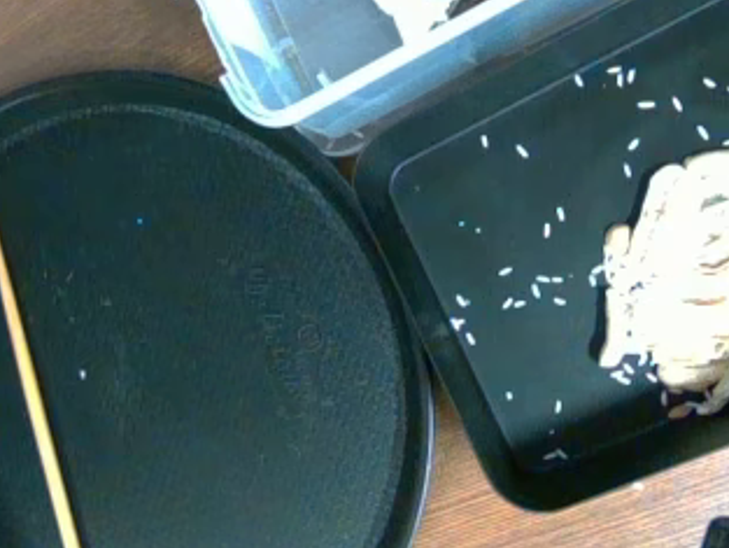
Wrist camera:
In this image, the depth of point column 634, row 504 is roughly 14 inches.
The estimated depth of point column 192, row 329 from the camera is 16 inches.
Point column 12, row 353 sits 17 inches from the camera.
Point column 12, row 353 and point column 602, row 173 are 14 inches apart.
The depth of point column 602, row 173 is 14 inches.
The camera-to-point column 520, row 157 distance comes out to 15 inches.
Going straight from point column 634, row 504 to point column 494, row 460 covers 3 inches.
